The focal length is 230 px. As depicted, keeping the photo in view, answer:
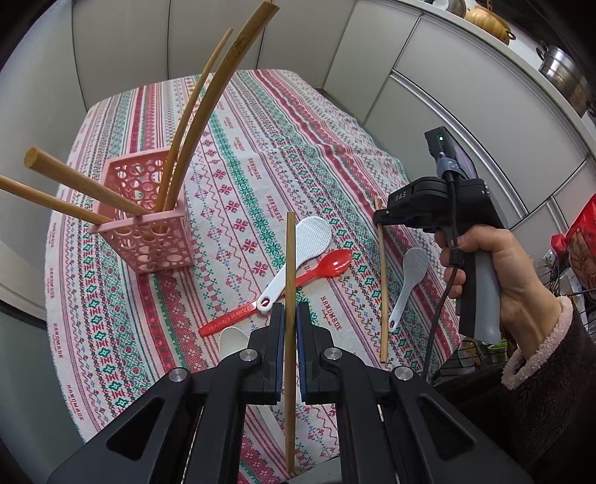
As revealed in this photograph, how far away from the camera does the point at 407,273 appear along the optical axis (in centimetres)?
29.2

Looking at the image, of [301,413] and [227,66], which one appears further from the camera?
[301,413]

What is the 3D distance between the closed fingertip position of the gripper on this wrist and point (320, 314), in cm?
11.9

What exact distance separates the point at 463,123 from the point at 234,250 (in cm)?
80.2

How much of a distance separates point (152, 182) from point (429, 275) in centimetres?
37.9

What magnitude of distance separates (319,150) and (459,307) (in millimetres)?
307

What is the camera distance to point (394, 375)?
0.060 metres

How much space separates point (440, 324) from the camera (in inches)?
10.60

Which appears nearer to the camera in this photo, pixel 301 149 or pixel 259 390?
pixel 259 390

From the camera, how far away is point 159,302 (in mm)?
201

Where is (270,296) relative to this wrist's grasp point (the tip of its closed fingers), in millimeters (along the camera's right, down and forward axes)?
(-20, 10, 92)

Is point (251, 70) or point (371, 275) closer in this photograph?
point (371, 275)

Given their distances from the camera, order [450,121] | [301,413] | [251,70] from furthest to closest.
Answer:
[450,121], [251,70], [301,413]

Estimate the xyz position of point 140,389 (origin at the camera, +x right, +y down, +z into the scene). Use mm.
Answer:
(-145, 133, 155)

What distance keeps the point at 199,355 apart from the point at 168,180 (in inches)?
6.36

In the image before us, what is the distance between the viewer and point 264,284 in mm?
239

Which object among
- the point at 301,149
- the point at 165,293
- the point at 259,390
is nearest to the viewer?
the point at 259,390

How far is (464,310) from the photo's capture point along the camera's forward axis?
0.527 ft

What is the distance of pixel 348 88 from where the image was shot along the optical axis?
2.936 ft

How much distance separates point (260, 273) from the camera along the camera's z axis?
0.244 metres

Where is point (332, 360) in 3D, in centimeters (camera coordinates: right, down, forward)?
(1.4, 3.7, 7.1)

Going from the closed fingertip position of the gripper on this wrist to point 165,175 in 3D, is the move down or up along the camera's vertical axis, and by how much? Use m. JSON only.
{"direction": "up", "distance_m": 0.099}

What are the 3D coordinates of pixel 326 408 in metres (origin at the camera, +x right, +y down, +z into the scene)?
(0.035, 0.159, 0.189)

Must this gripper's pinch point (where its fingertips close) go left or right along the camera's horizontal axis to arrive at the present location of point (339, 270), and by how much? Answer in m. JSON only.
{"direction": "right", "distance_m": 0.057}

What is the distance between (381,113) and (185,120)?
0.948 meters

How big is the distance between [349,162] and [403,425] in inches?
15.16

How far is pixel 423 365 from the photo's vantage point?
0.773 feet
